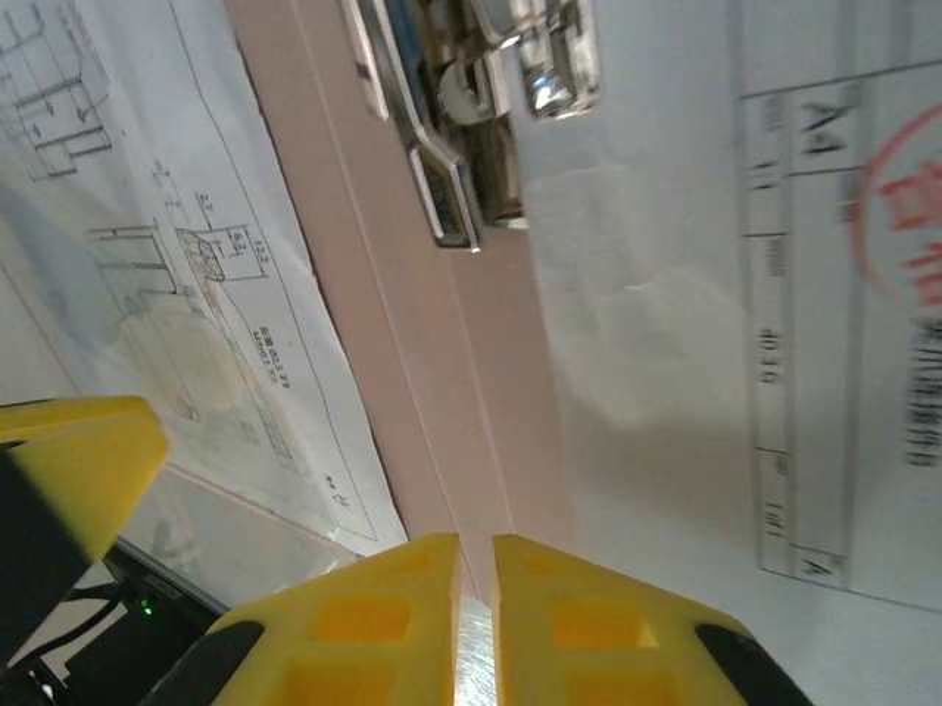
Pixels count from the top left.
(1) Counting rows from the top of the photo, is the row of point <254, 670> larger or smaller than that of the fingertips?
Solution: larger
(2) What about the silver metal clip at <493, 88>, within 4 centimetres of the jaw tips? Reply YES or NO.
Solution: NO
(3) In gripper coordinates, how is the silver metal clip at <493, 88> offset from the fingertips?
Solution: right by 0.2 centimetres, up by 6.9 centimetres and forward by 2.0 centimetres
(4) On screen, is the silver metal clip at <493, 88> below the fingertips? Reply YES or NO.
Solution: NO
